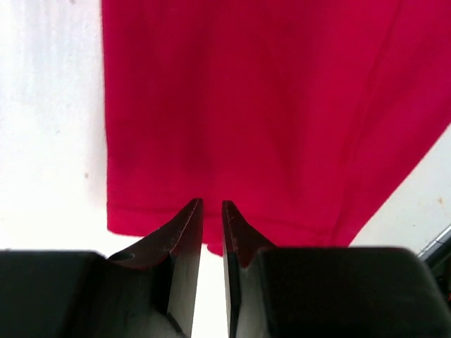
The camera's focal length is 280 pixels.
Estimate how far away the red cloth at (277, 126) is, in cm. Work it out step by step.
Actual size ≈ 19.1 cm
Endpoints: (106, 126), (446, 126)
Size in the image = 446 − 106 = 340 px
Distance from the camera = focal length × actual size ÷ size in the image = 280 × 19.1 ÷ 340 = 15.7 cm
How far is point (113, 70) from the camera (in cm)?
13.6
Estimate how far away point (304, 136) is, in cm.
15.7
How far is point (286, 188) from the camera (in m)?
0.180
